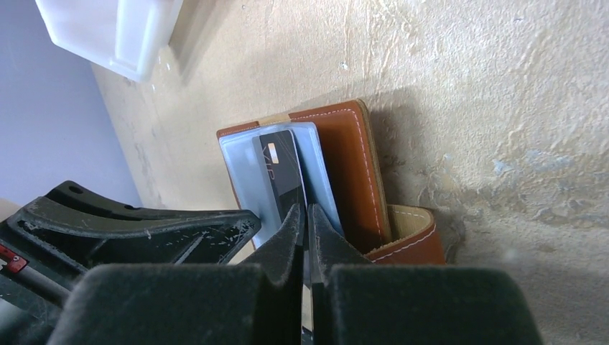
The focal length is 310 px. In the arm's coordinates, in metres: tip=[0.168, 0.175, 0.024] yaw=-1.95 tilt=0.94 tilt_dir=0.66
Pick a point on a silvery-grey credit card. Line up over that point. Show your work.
Silvery-grey credit card: pixel (276, 150)
Going straight down, the gripper lands at: (336, 196)
Gap right in the picture: about -0.026 m
Gap up in the picture: about 0.021 m
Picture right, in the arm's axes = (cos(yaw), sin(yaw)) = (cos(-1.95), sin(-1.95)) = (-0.370, -0.929)
Picture up, in the arm's axes = (-sin(yaw), cos(yaw)) = (0.929, -0.370)
Move = gap right * picture right + gap up * picture up = -0.026 * (-0.370, -0.929) + 0.021 * (0.929, -0.370) = (0.029, 0.016) m
Goal = tip + move = (0.168, 0.175) + (0.029, 0.016) = (0.197, 0.191) m
Distance to move = sqrt(0.029^2 + 0.016^2) = 0.033 m
Lined up before the move (within 0.02 m)? 0.033 >= 0.02, so no
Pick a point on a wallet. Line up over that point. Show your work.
Wallet: pixel (390, 231)
Going straight down, the gripper lands at: (336, 196)
Gap right in the picture: about 0.042 m
Gap up in the picture: about 0.006 m (as if seen from straight overhead; perspective puts the point's pixel below the landing spot)
Picture right, in the arm's axes = (cos(yaw), sin(yaw)) = (cos(-1.95), sin(-1.95)) = (-0.370, -0.929)
Picture up, in the arm's axes = (-sin(yaw), cos(yaw)) = (0.929, -0.370)
Move = gap right * picture right + gap up * picture up = 0.042 * (-0.370, -0.929) + 0.006 * (0.929, -0.370) = (-0.010, -0.041) m
Goal = tip + move = (0.168, 0.175) + (-0.010, -0.041) = (0.158, 0.134) m
Distance to move = sqrt((-0.010)^2 + (-0.041)^2) = 0.042 m
Lined up before the move (within 0.02 m)? 0.042 >= 0.02, so no
